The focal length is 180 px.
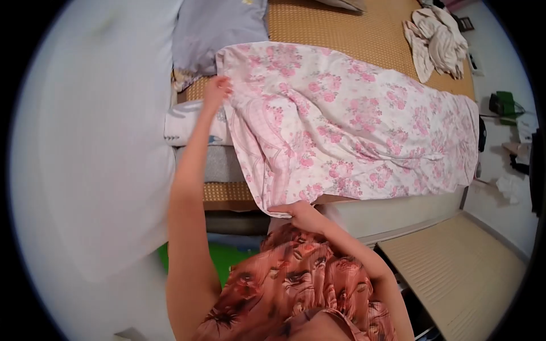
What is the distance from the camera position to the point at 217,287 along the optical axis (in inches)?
7.81

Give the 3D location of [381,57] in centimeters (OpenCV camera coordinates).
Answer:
(47.4, -53.0, 56.7)

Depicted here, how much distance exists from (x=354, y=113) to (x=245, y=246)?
0.686 meters

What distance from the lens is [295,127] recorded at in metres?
0.549

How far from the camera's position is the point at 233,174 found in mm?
606

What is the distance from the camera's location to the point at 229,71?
527 millimetres

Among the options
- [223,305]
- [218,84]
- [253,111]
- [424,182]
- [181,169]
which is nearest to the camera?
[223,305]

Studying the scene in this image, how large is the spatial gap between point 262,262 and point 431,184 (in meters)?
1.039

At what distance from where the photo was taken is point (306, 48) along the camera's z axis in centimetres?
52.1

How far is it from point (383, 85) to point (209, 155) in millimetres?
713

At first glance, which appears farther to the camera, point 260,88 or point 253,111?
point 260,88

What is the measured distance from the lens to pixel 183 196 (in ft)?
0.912

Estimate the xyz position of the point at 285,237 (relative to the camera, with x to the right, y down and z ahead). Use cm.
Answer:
(2.2, 17.7, 45.3)

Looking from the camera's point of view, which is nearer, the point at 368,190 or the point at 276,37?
the point at 276,37

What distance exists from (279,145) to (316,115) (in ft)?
0.786

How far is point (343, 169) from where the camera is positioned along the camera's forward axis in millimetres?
656

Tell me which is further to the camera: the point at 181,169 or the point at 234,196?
the point at 234,196

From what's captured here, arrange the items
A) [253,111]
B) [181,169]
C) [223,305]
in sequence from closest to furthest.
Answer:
[223,305], [181,169], [253,111]

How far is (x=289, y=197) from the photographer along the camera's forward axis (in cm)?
54.2

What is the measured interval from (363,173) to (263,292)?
639mm

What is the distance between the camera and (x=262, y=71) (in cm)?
57.2

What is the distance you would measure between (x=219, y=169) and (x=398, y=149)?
73.4cm

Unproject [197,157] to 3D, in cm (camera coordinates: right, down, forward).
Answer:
(-16.4, -3.1, 32.9)
